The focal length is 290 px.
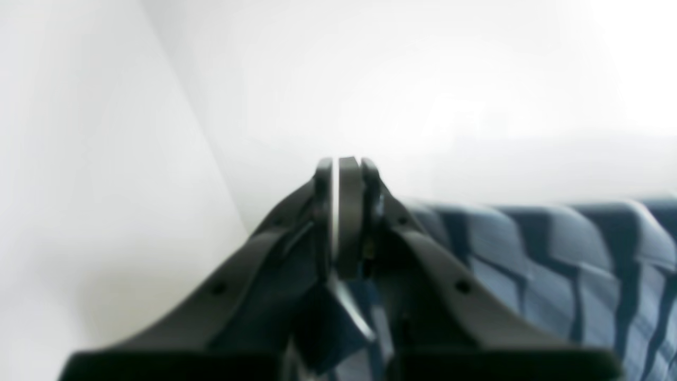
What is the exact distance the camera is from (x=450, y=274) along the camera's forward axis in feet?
0.220

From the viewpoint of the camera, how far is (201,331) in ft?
0.170

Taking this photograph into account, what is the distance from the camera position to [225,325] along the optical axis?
0.175ft

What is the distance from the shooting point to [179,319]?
0.055 metres

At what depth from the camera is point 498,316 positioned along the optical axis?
56 mm
